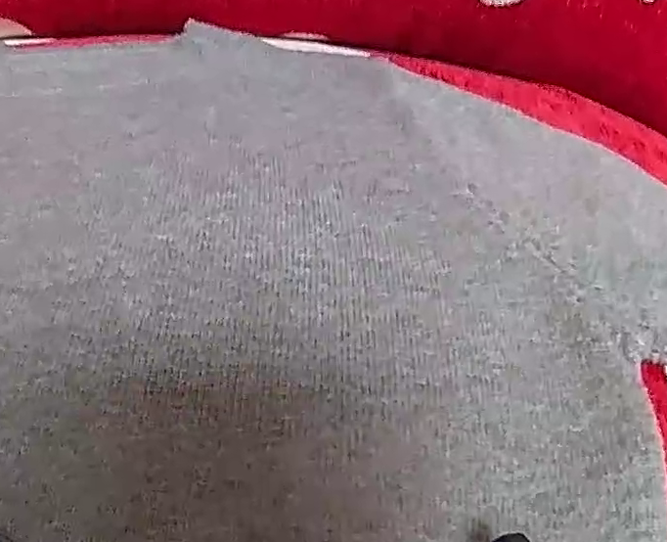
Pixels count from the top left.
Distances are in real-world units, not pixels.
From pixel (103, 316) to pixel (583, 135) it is 278 mm.
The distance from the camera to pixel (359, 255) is 173 mm.
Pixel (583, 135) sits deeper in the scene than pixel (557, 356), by 161 mm.
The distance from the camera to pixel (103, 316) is 141 mm.
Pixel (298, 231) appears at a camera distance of 178 mm.
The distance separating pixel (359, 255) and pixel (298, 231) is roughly 20 mm.
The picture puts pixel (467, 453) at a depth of 128 mm.
